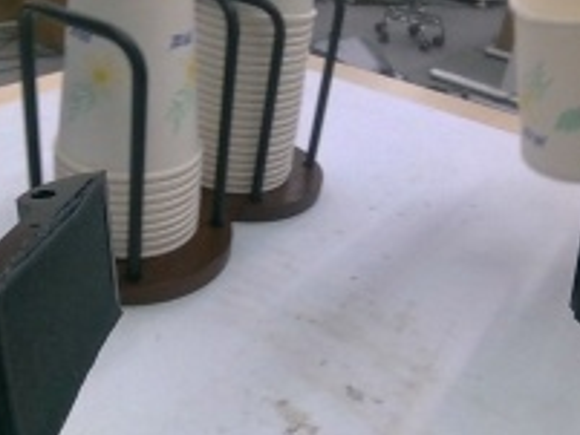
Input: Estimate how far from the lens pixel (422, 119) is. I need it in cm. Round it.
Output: 57 centimetres or so.
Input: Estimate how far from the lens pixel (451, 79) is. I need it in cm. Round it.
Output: 299 centimetres or so.
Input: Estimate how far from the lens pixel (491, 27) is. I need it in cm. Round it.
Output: 411 centimetres or so.
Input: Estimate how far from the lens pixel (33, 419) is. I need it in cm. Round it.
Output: 7 centimetres or so.
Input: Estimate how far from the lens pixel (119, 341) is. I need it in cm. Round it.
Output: 27 centimetres or so.
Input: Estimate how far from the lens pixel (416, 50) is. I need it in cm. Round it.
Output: 341 centimetres or so.
